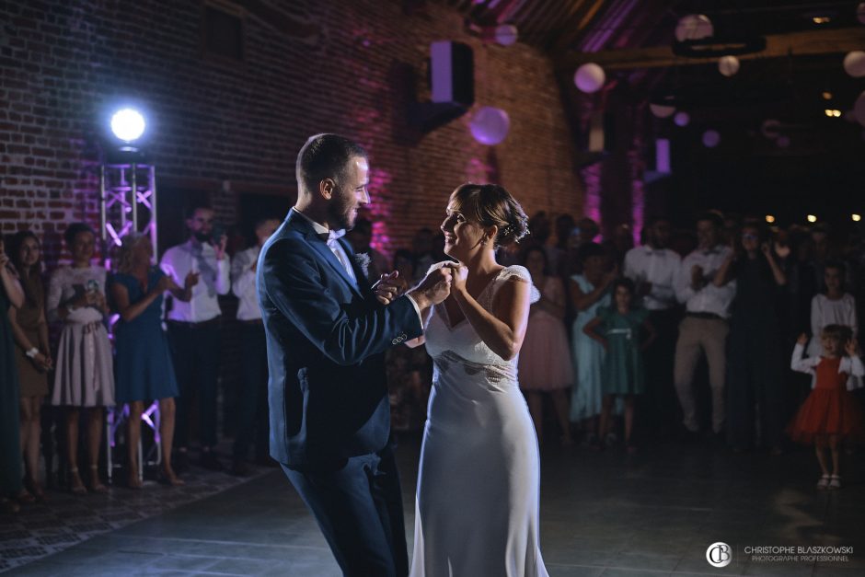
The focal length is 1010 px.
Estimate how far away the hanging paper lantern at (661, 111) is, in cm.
1377.3
